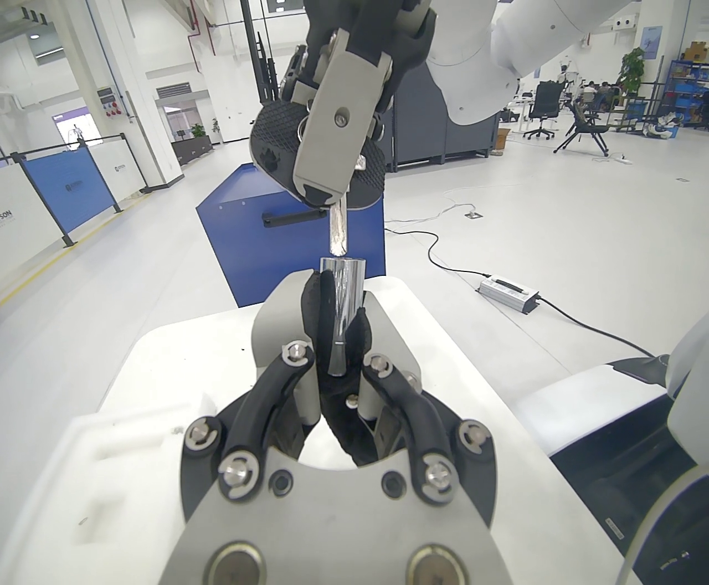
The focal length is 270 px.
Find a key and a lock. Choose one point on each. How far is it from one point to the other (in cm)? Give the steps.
Key: at (339, 235), depth ≈ 11.1 cm
Lock: at (344, 278), depth ≈ 10.6 cm
Difference across the image ≈ 1.9 cm
Depth difference = 11.1 − 10.6 = 0.5 cm
Total distance = √(difference across the image² + depth difference²) = √(1.9² + 0.5²) = 2.0 cm
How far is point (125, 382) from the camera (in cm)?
46.2
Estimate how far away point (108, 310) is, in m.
1.86
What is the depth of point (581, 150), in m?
3.98
